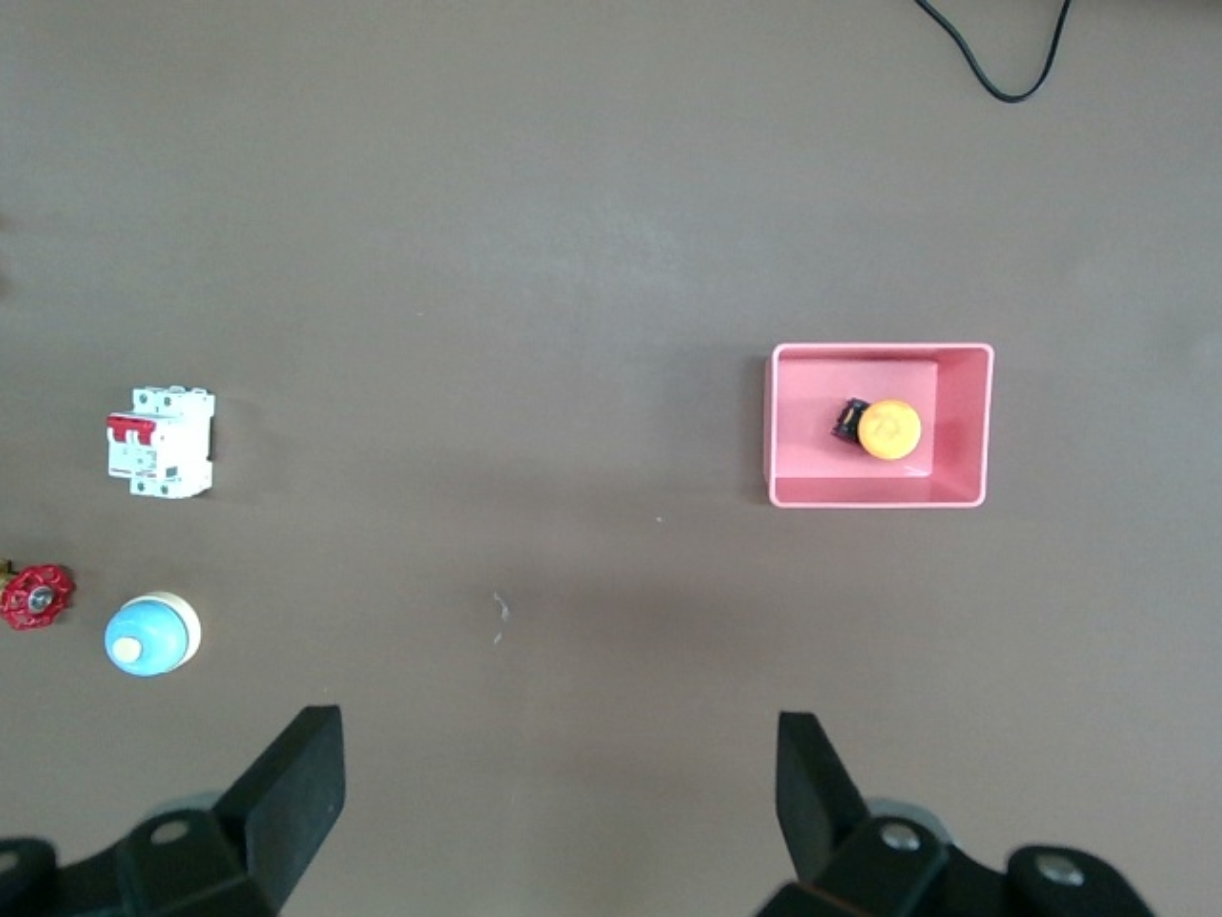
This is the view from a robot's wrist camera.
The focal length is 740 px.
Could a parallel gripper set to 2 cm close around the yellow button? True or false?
False.
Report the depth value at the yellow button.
Approximately 47.5 cm.
